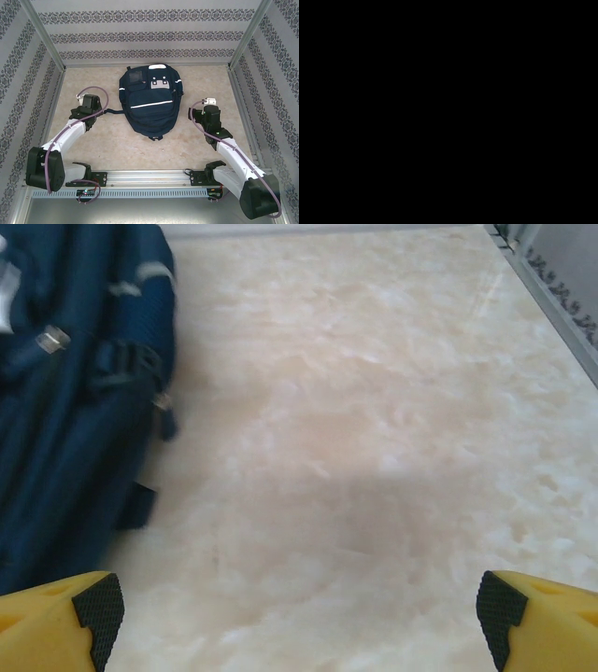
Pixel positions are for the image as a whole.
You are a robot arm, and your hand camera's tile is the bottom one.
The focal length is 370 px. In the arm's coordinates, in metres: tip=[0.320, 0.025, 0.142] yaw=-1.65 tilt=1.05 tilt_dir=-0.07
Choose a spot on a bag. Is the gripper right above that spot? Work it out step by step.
Bag: pixel (65, 392)
Where the gripper would land: (307, 650)
Gap right in the picture ~ -0.122 m
Gap up in the picture ~ 0.111 m
Picture right, in the arm's axes = (cos(yaw), sin(yaw)) = (cos(-1.65), sin(-1.65)) = (-0.079, -0.997)
Picture up, in the arm's axes = (-sin(yaw), cos(yaw)) = (0.997, -0.079)
Move = gap right * picture right + gap up * picture up = -0.122 * (-0.079, -0.997) + 0.111 * (0.997, -0.079) = (0.120, 0.113) m
Goal = tip + move = (0.320, 0.025) + (0.120, 0.113) = (0.440, 0.138) m
Length of the move = sqrt(0.120**2 + 0.113**2) = 0.165 m
Lined up (within 0.02 m)? 0.165 >= 0.02, so no
